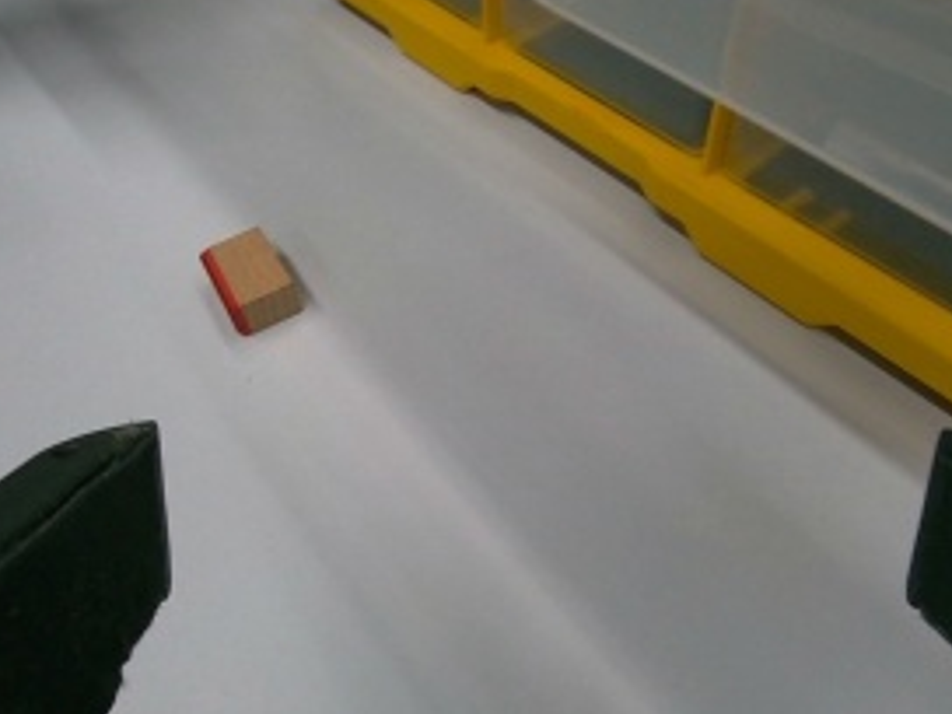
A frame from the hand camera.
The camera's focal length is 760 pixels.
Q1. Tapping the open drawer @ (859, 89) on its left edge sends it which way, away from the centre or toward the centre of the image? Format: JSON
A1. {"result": "away from the centre"}

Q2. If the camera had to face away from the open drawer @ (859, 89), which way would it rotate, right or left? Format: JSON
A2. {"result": "left"}

